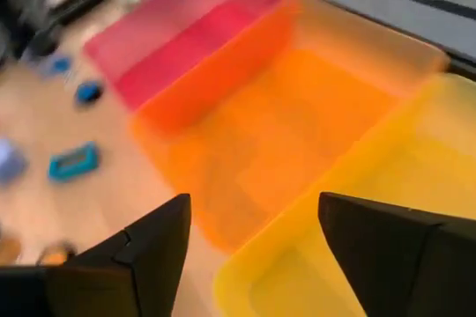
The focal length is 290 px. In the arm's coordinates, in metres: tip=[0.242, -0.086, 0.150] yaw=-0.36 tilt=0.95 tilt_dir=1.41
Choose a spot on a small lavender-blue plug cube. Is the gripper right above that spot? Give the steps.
Small lavender-blue plug cube: pixel (2, 159)
Where the gripper would land: (293, 279)
Offset right in the image ≈ -0.364 m
Offset up in the image ≈ 0.156 m
Image right, in the arm's axes = (cos(yaw), sin(yaw)) = (cos(-0.36), sin(-0.36)) = (0.936, -0.352)
Image up, in the arm's axes = (-sin(yaw), cos(yaw)) = (0.352, 0.936)
Move = offset right × image right + offset up × image up = -0.364 × (0.936, -0.352) + 0.156 × (0.352, 0.936) = (-0.286, 0.274) m
Goal = tip + move = (0.242, -0.086) + (-0.286, 0.274) = (-0.044, 0.188) m
Distance to move = √((-0.286)² + 0.274²) = 0.396 m
Lined up (within 0.02 m)? 0.396 ≥ 0.02, so no
